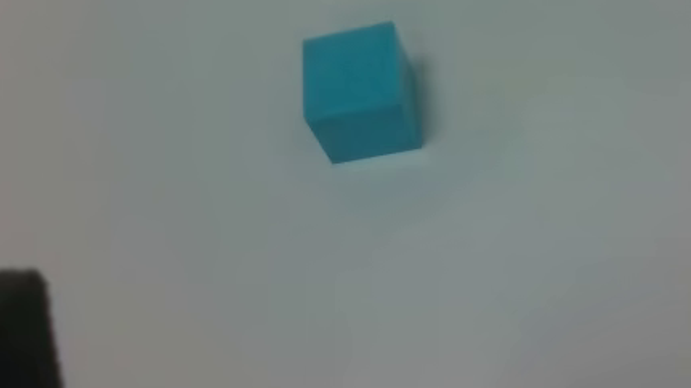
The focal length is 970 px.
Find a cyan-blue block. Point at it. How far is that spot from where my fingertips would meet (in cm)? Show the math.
Where the fingertips would meet: pixel (393, 297), depth: about 12.0 cm
Cyan-blue block: pixel (361, 113), depth: about 36.4 cm
Forward = object depth - fingertip depth = 36.4 - 12.0 = 24.4 cm
Right of the fingertips: about -0.7 cm
Down from the fingertips: about -0.8 cm
Straight-line distance = sqrt(forward^2 + right^2 + down^2) = sqrt(24.4^2 + (-0.7)^2 + (-0.8)^2) = 24.4 cm
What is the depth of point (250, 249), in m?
0.387
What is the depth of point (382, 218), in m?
0.382
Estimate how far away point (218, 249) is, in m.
0.390
